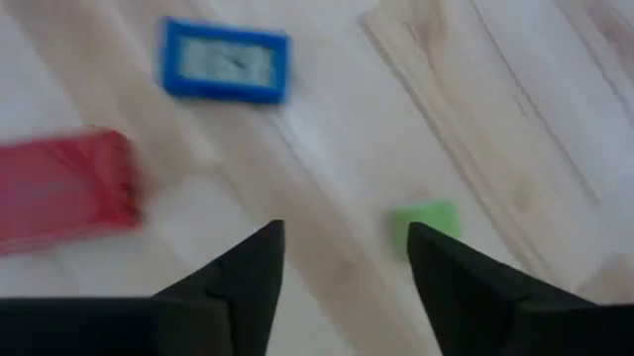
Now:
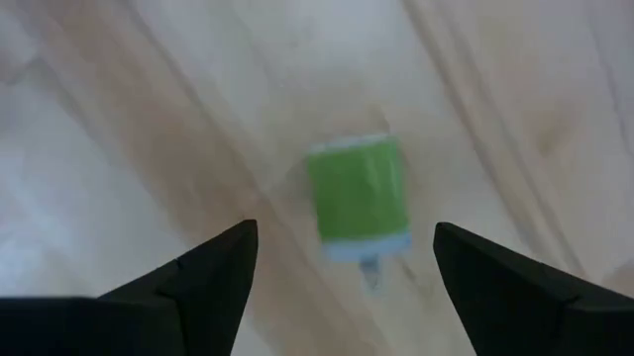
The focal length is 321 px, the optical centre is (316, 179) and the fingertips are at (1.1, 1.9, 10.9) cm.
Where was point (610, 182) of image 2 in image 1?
[563, 223]
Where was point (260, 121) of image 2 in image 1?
[356, 197]
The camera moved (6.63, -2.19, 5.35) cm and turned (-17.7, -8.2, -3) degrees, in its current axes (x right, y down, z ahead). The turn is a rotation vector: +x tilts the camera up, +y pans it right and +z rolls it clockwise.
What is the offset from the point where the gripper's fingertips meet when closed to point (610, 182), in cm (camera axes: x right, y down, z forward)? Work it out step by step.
Same point in image 1: (563, 223)
Lens distortion: small
Corrected for the turn = (563, 223) rotated by (17.7, 8.2, 3) degrees = (645, 138)
Disparity in y = 138 − 182 = -44 px
Pixels from centre = 138 − 179 = -41 px
Depth = (focal length × move down − pixels from centre × move ahead) / disparity = (321 × (-2.19) − (-41) × 5.35) / (-44) = (-702.99 − (-219.35)) / (-44) = -483.64 / (-44) = 11.0 cm
Right of the camera = (x − centre x) × depth / focal length = (610 − 316) × 11.0 / 321 = 10.1 cm
Down from the camera = (y − centre y) × depth / focal length = (182 − 179) × 11.0 / 321 = 0.1 cm
Offset = (right, down, depth) − fingertips = (10.1, 0.1, 11.0) − (1.1, 1.9, 10.9) = (9.0, -1.8, 0.1) cm
Between the fingers? no
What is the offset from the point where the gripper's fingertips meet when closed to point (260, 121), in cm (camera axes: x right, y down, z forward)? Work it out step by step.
Same point in image 1: (356, 197)
Lens distortion: small
Corrected for the turn = (356, 197) rotated by (17.7, 8.2, 3) degrees = (408, 98)
Disparity in x = 408 − 260 = 148 px
Pixels from centre = 408 − 316 = 92 px
Depth = (focal length × move right − pixels from centre × move ahead) / disparity = (321 × 6.63 − 92 × 5.35) / 148 = (2128.23 − 492.2) / 148 = 1636.03 / 148 = 11.1 cm
Right of the camera = (x − centre x) × depth / focal length = (260 − 316) × 11.1 / 321 = -1.9 cm
Down from the camera = (y − centre y) × depth / focal length = (121 − 179) × 11.1 / 321 = -2.0 cm
Offset = (right, down, depth) − fingertips = (-1.9, -2.0, 11.1) − (1.1, 1.9, 10.9) = (-3.0, -3.9, 0.2) cm
Between the fingers? no
